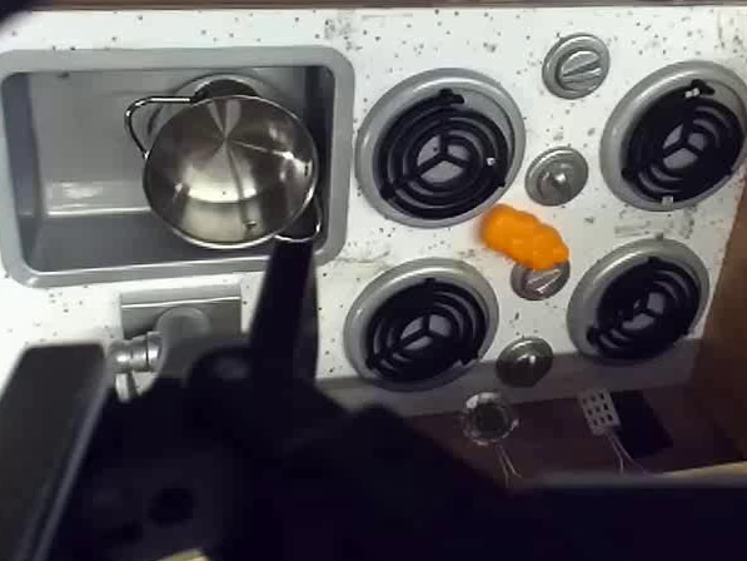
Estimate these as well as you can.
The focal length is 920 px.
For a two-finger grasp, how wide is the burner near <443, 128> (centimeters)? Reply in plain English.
The estimated width of the burner near <443, 128> is 12.5 centimeters.
